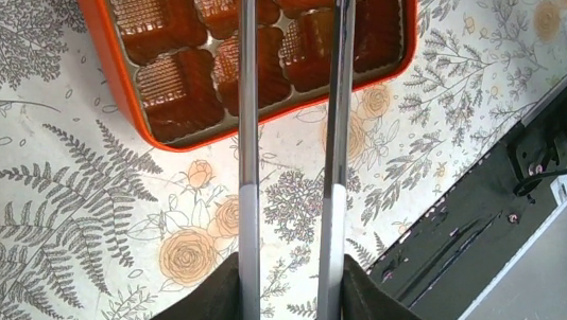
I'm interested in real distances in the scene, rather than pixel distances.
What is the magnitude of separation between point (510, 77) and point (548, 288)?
9.97 inches

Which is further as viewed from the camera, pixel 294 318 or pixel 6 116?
pixel 294 318

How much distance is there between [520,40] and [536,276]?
0.255 metres

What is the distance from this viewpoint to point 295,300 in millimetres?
355

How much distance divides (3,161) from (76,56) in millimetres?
72

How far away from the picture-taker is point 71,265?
0.280 metres

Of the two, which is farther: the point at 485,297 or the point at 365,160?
the point at 485,297

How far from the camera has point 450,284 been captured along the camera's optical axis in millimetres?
428

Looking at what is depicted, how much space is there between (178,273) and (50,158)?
0.109 meters

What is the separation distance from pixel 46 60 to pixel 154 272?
0.473ft

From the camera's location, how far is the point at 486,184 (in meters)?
0.438

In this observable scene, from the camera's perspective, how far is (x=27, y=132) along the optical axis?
0.867 ft

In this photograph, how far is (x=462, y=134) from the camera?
1.373 feet

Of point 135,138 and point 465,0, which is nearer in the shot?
point 135,138

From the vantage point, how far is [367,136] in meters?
0.371

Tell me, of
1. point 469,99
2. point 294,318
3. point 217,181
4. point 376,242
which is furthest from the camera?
point 469,99

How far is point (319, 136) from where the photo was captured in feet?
1.148

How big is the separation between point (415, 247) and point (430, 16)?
0.200 m

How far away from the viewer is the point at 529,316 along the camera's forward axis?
494 millimetres

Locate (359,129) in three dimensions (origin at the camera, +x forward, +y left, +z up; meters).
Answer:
(0.366, -0.061, 0.024)

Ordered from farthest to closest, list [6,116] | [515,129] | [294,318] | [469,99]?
[515,129]
[469,99]
[294,318]
[6,116]

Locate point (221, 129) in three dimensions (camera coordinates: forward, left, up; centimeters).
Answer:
(25.7, 3.4, 1.6)

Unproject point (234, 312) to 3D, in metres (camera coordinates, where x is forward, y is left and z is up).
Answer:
(0.119, 0.013, -0.040)
